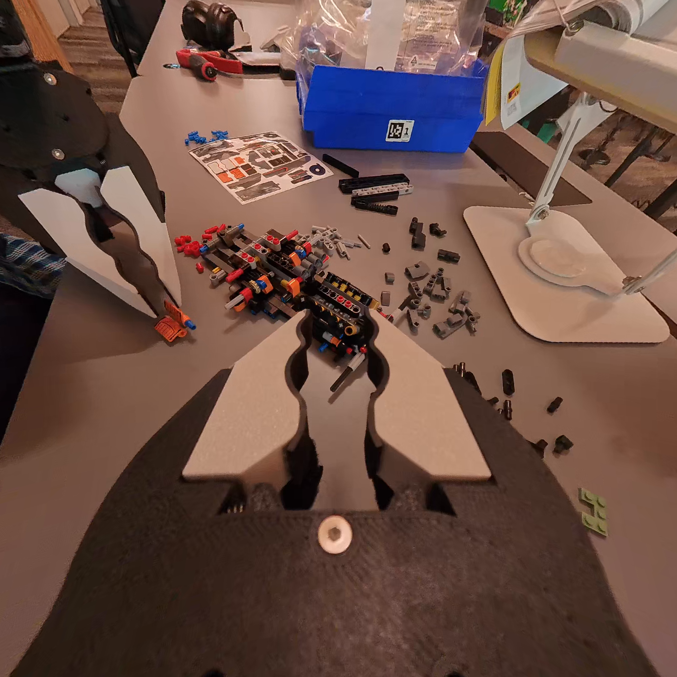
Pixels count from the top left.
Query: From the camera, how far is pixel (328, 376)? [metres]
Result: 0.235 metres
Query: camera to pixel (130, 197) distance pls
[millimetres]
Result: 205 millimetres
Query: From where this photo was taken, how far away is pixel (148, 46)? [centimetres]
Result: 69.1 centimetres
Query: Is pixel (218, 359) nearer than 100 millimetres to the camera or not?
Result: No
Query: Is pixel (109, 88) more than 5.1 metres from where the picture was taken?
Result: No
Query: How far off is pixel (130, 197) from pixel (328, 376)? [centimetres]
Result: 19.6 centimetres
